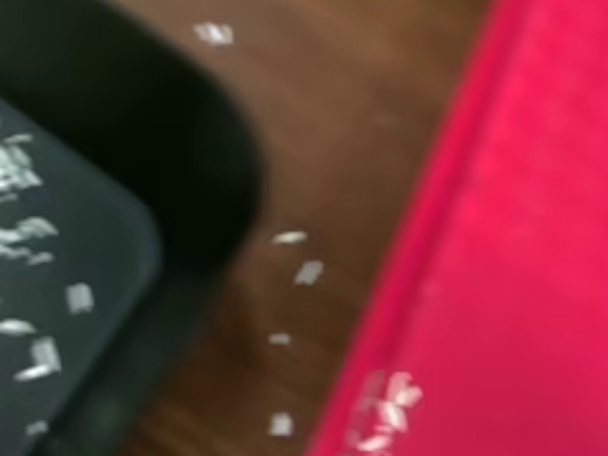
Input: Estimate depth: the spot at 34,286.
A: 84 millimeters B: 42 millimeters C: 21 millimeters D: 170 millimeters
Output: D
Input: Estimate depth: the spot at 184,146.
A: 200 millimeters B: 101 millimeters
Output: A
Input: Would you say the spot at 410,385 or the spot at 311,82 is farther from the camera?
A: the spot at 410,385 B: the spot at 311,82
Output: B
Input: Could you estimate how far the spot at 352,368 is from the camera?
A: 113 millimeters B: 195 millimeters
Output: B
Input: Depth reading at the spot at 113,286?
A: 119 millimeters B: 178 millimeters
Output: B
